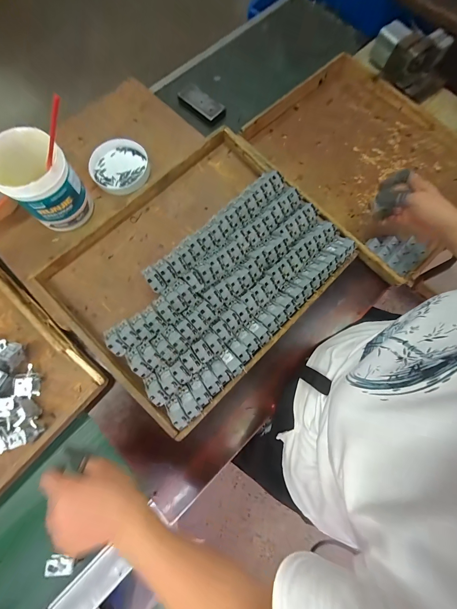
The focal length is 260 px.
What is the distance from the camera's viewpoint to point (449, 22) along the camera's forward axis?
0.592 meters

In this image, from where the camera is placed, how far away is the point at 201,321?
0.449 meters

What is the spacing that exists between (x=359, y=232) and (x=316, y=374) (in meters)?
0.349

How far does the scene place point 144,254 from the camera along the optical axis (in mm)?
514

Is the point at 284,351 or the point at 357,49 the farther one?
the point at 357,49

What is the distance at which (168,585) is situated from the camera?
0.267 m

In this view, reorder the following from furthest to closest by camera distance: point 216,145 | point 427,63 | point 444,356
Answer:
1. point 427,63
2. point 216,145
3. point 444,356

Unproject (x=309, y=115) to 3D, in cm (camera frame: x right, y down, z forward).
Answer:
(20.0, -46.4, 63.9)

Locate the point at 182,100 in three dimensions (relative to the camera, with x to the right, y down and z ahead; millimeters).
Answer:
(-118, -518, 661)

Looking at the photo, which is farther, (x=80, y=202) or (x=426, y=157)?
(x=426, y=157)

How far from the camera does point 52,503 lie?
0.315 m

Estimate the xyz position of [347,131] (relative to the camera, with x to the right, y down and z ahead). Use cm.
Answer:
(29.3, -42.8, 64.1)

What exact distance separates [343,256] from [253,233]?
178 mm

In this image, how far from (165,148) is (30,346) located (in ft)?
1.642

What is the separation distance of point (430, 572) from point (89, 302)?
1.725ft

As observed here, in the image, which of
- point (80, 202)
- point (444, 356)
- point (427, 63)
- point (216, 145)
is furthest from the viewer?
point (427, 63)

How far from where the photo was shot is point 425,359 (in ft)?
0.727

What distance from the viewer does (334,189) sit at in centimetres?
60.0

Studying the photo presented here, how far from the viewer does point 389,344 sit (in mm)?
264

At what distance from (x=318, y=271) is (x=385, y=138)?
0.422m

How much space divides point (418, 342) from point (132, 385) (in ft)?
1.352

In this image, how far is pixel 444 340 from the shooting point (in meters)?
0.225
